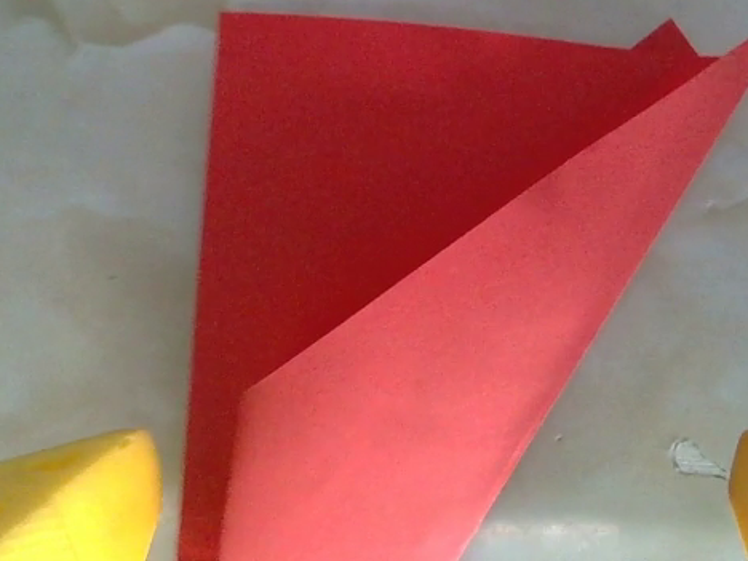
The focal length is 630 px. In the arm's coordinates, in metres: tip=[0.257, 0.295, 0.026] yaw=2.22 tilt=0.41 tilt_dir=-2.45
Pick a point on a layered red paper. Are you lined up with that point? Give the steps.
Layered red paper: at (438, 202)
Going straight down, the gripper lands at: (449, 430)
Error right in the image ≈ -0.002 m
Error up in the image ≈ 0.039 m
Image right, in the arm's axes = (cos(yaw), sin(yaw)) = (cos(2.22), sin(2.22)) = (-0.605, 0.797)
Image up, in the arm's axes = (-sin(yaw), cos(yaw)) = (-0.797, -0.605)
Move = error right * image right + error up * image up = -0.002 * (-0.605, 0.797) + 0.039 * (-0.797, -0.605) = (-0.030, -0.025) m
Target = tip + move = (0.257, 0.295) + (-0.030, -0.025) = (0.227, 0.270) m
Length of the move = sqrt((-0.030)^2 + (-0.025)^2) = 0.039 m
Lined up (within 0.02 m)? 0.039 >= 0.02, so no
